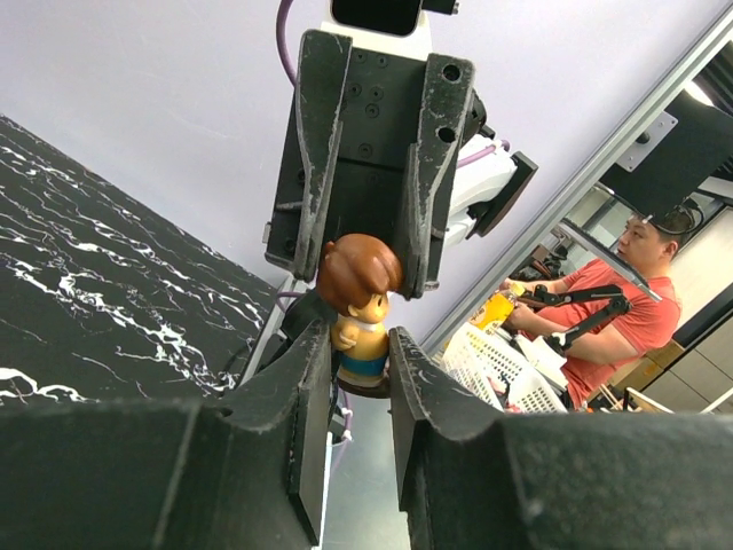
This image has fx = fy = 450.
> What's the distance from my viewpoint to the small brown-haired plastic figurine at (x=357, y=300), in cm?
12.4
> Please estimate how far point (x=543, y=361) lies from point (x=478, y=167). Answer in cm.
101.1
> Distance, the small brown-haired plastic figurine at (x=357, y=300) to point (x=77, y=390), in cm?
36.5
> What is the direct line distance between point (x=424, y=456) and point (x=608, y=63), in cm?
80.4
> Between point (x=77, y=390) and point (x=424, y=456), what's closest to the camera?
point (x=424, y=456)
